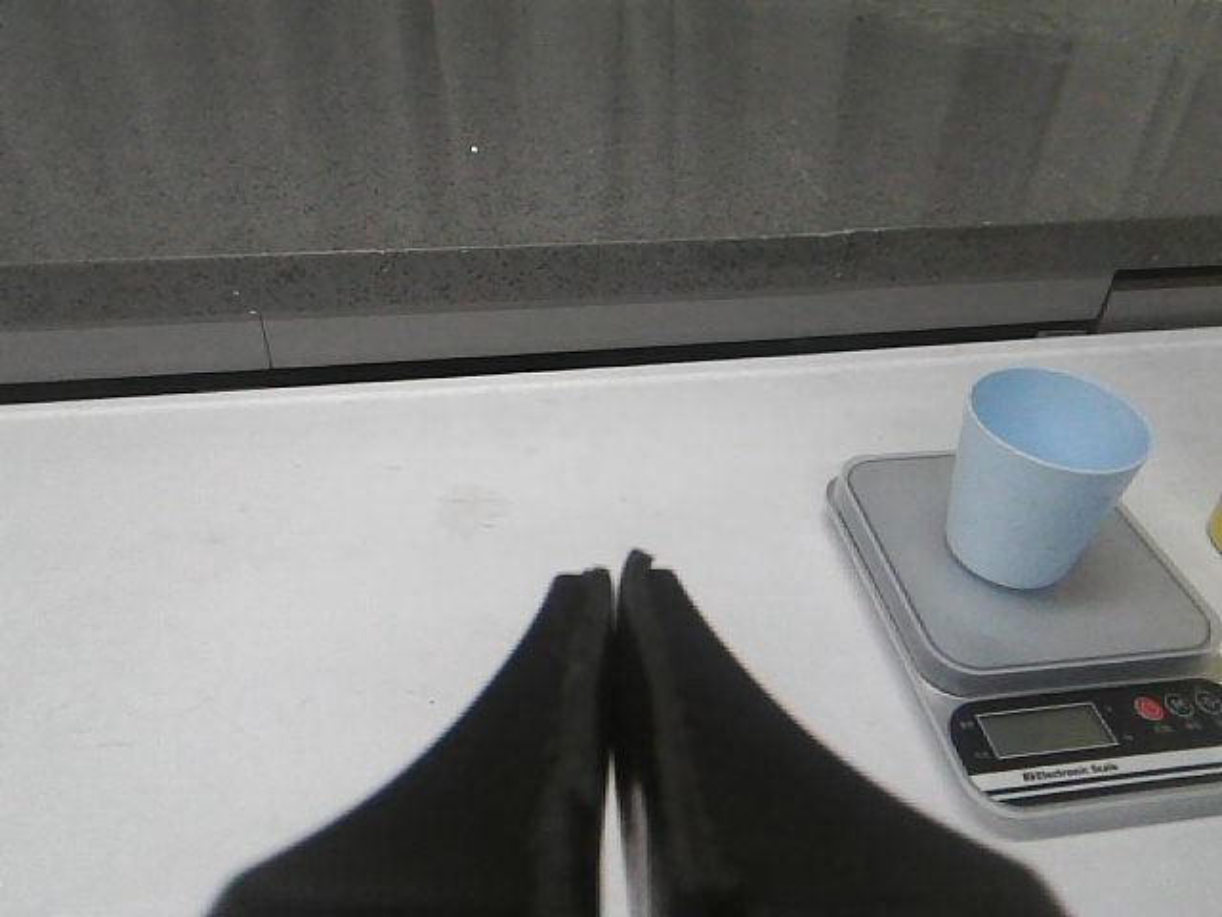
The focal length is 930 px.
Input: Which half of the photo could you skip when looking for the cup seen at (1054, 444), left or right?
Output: Left
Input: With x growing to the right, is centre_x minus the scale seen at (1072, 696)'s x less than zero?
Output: Yes
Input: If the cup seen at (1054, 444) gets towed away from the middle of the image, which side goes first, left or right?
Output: Right
